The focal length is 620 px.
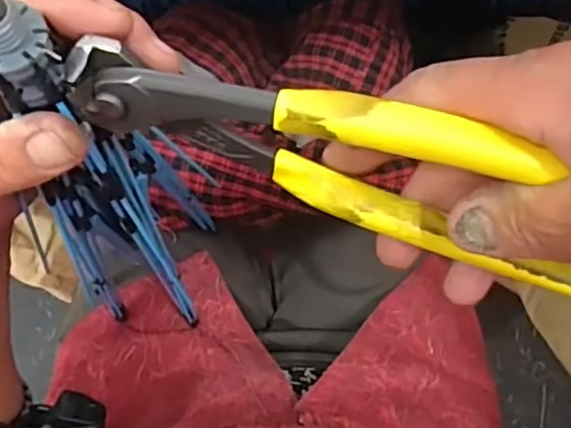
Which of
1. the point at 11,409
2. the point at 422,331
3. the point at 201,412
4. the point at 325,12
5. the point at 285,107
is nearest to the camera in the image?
the point at 285,107

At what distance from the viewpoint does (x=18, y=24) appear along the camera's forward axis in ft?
0.598

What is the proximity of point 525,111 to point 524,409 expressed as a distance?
1064 mm

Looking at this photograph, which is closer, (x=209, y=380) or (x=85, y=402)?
(x=85, y=402)

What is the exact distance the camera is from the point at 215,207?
0.502 meters

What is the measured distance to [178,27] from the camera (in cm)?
57.1

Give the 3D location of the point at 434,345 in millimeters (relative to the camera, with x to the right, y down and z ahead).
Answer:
(119, 104, 491)

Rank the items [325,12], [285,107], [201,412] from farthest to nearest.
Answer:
1. [325,12]
2. [201,412]
3. [285,107]

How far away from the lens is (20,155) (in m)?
0.203

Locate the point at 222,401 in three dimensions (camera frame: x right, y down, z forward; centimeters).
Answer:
(-4.2, 12.5, 42.3)

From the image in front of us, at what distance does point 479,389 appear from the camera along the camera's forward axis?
495mm

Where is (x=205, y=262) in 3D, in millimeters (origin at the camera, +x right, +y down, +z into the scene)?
(-65, 40, 521)

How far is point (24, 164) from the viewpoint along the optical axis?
20.5 centimetres

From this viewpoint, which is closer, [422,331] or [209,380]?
[209,380]

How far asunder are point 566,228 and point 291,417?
11.11 inches

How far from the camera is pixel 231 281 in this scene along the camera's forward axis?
1.759 ft

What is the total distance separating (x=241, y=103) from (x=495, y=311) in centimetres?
95.9

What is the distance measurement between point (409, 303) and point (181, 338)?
7.15 inches

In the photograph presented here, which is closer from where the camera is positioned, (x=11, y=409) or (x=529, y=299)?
(x=11, y=409)

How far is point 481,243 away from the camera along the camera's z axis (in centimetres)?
18.7

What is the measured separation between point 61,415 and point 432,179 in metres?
0.243

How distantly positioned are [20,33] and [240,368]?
309mm

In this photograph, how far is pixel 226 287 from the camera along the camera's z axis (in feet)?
1.728
